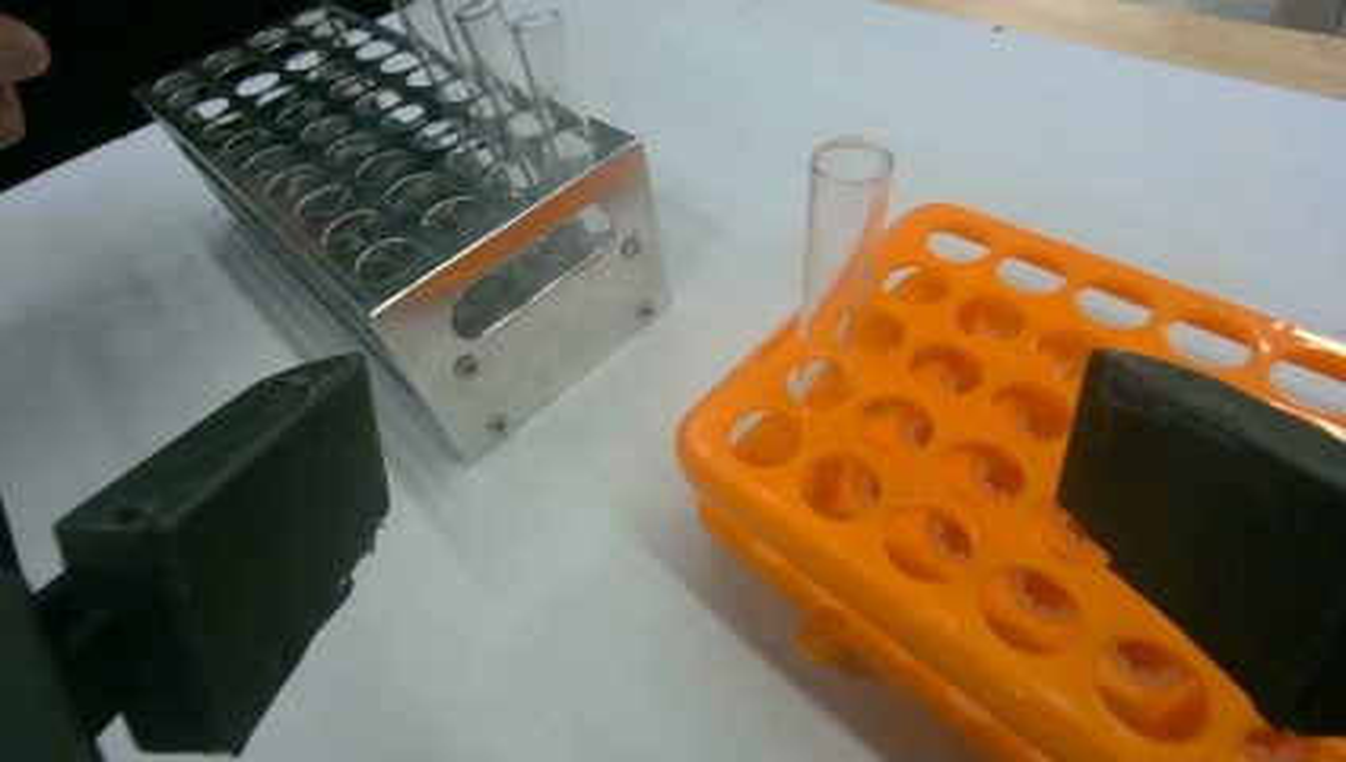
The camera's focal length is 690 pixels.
**Question:** What's the test tube located at column 852, row 163's width? [inches]
**Answer:** Around 0.6 inches.

